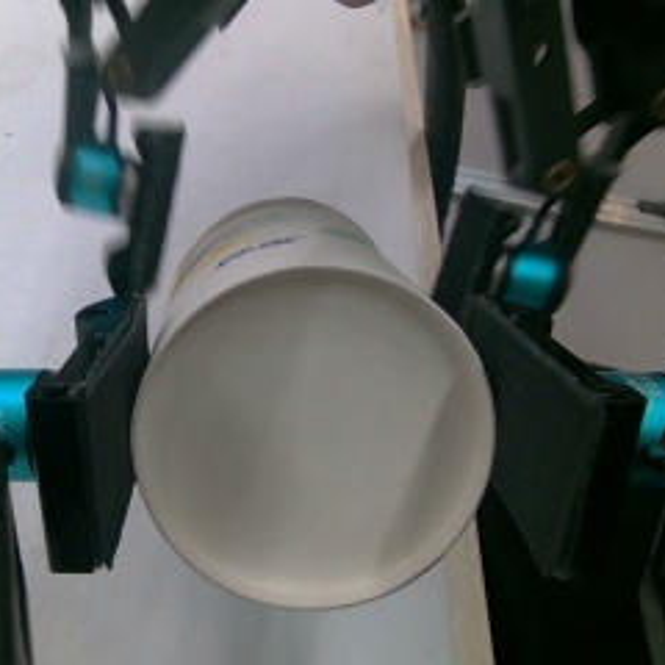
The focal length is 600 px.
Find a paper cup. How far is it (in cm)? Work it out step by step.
Pixel: (314, 405)
Endpoints: (171, 545), (422, 295)
Span in pixels = √((422 − 171)² + (545 − 295)²) = 354 px
True span ≈ 5.0 cm
Distance from the camera = focal length × true span ÷ span in pixels = 600 × 5.0 ÷ 354 = 8.5 cm
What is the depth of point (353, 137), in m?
0.307
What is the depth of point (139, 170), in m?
0.128
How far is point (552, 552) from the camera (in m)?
0.080
